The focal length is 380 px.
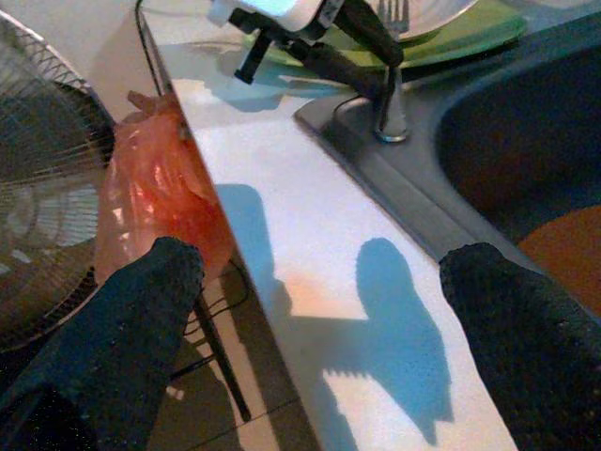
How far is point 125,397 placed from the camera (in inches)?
2.54

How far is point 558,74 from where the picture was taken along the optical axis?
27.5 cm

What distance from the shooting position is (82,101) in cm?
52.3

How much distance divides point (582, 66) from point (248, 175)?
0.870ft

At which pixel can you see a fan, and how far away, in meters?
(47,188), 0.535 meters

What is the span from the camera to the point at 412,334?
0.430 feet

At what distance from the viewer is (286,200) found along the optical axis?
0.196 metres

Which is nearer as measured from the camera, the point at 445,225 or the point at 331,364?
the point at 331,364

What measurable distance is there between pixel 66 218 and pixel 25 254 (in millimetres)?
79

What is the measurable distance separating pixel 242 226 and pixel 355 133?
91 millimetres

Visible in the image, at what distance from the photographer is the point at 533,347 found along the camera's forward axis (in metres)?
0.068

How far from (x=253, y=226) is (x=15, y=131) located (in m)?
0.495

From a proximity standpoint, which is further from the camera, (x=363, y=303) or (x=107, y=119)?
(x=107, y=119)

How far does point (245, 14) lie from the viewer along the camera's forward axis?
0.219 m

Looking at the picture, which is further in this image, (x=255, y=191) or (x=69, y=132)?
(x=69, y=132)

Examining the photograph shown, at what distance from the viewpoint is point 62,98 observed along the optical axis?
1.675 feet

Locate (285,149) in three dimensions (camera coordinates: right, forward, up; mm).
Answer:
(-7, 230, 43)

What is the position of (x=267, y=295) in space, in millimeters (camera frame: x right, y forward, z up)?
(-13, 155, -31)

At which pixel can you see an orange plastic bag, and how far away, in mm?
[161,197], 465 mm
